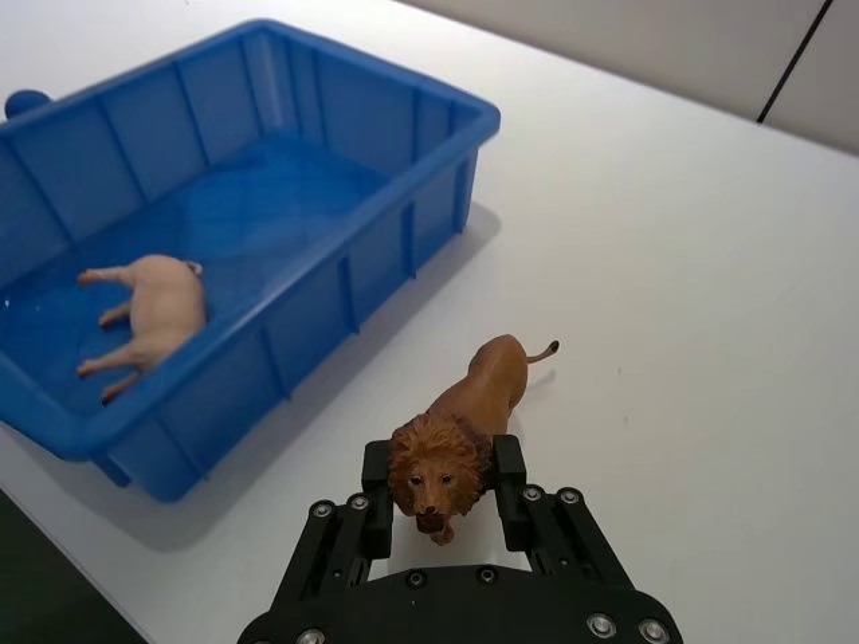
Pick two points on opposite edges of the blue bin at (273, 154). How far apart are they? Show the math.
Actual size ≈ 18.0 cm
Edge pixels: (82, 91), (330, 351)
Size in the image = √((330 - 82)² + (351 - 91)²) = 359 px
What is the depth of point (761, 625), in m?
0.191
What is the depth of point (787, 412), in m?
0.248
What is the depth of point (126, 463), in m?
0.172
